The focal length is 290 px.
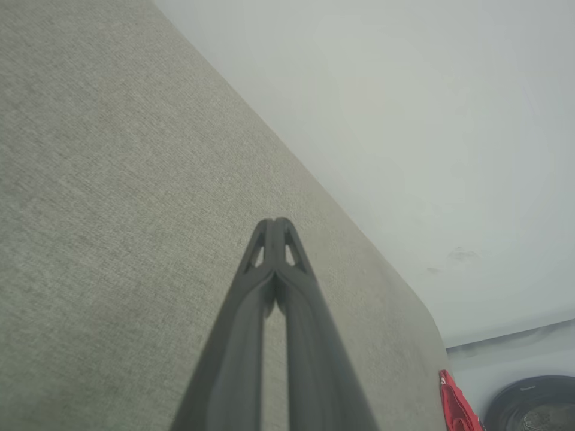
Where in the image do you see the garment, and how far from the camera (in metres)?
(455, 406), 0.454 metres

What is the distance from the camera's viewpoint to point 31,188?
0.15 metres

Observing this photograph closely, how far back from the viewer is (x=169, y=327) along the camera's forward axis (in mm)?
178

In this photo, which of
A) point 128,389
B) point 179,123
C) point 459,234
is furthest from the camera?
point 459,234

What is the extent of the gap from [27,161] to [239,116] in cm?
24.5

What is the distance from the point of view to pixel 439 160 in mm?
645

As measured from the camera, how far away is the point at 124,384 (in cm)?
14.9

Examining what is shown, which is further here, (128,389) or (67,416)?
(128,389)

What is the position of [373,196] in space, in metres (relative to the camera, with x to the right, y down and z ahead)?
(0.210, -0.047, 0.719)

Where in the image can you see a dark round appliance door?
(559, 406)

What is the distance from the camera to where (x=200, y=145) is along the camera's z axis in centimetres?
26.9

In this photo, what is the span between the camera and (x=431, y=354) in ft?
1.69

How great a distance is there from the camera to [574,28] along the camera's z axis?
0.47 m

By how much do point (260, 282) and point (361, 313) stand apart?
31.6 centimetres

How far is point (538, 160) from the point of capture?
0.63 meters

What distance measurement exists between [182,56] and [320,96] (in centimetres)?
31.3

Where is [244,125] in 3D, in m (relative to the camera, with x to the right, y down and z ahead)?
(-0.053, -0.110, 0.356)

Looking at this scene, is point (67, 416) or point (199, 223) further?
point (199, 223)

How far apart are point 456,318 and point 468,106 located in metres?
0.80
